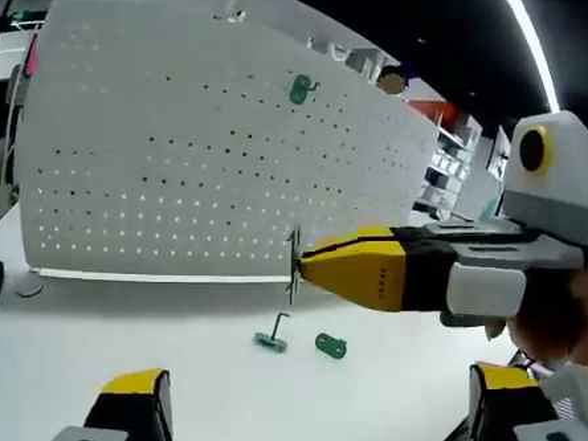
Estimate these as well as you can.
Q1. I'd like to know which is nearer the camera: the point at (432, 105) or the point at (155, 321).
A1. the point at (155, 321)

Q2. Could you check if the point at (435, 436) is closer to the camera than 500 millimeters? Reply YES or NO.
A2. YES

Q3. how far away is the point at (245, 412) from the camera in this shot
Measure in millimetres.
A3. 226 millimeters

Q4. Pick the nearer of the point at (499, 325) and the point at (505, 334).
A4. the point at (499, 325)

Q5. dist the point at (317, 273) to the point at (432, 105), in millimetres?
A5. 4567 millimeters

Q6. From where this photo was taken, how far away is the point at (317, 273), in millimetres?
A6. 122 millimeters

